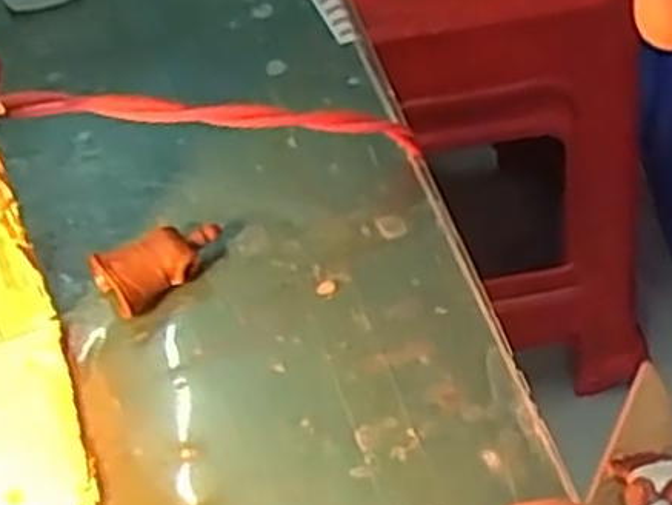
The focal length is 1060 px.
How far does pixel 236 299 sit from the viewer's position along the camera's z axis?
0.409 m

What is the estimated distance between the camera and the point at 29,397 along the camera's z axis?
38.0 cm

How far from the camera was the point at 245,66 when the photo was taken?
49.5cm

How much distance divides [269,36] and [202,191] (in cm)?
9.8

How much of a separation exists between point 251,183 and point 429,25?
436 millimetres

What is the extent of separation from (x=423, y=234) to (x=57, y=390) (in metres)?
0.150

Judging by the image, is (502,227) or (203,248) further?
(502,227)

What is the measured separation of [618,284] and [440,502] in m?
0.774

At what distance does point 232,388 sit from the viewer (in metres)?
0.380

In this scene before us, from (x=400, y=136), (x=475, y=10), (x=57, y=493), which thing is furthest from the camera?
(x=475, y=10)

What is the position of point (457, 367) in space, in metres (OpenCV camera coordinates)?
(0.044, 0.041, 0.379)

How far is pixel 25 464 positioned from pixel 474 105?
1.961 feet

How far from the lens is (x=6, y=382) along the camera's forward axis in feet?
1.257

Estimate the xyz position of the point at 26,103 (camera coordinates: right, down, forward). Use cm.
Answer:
(-10.0, -4.7, 36.5)

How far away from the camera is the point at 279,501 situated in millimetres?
352

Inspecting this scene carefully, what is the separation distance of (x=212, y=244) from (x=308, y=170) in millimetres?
56

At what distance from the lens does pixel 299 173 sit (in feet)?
1.482

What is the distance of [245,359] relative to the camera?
15.34 inches

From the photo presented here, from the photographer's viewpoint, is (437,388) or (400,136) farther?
(400,136)

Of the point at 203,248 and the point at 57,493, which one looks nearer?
the point at 57,493

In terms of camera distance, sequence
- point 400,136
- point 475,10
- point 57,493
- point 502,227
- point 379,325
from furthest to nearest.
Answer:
point 502,227
point 475,10
point 400,136
point 379,325
point 57,493

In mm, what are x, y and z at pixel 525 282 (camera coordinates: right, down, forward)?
(189, 30, 1046)

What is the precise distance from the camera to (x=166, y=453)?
367mm
